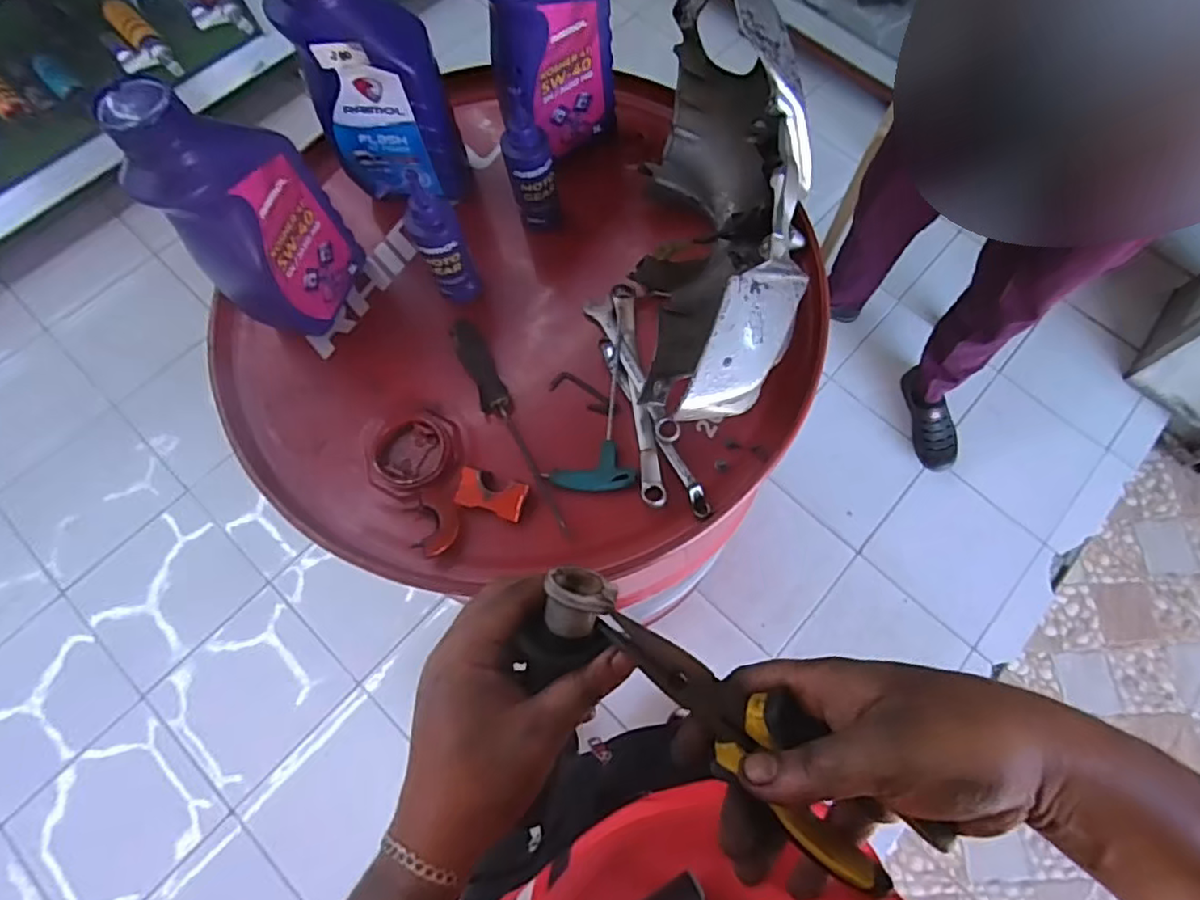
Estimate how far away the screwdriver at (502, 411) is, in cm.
56.2
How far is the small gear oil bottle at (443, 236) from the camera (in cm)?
55.7
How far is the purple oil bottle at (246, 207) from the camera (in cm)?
49.7
